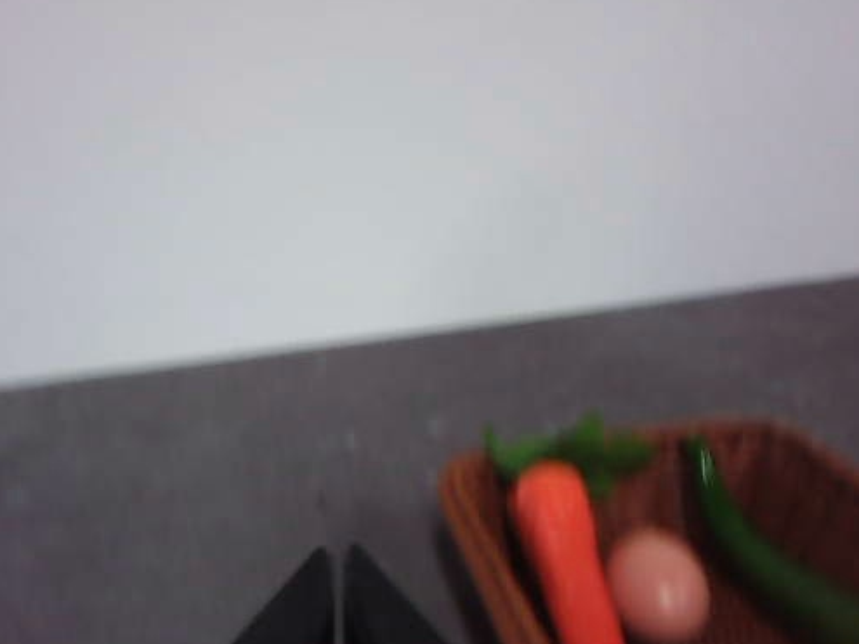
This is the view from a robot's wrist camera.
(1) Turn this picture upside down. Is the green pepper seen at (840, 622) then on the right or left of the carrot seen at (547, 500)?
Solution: left
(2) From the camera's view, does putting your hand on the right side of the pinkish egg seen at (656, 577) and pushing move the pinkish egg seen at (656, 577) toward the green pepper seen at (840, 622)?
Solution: no
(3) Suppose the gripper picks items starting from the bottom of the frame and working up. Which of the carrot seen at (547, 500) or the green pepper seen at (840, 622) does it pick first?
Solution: the green pepper
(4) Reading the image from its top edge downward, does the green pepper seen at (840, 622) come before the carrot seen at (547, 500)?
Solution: no
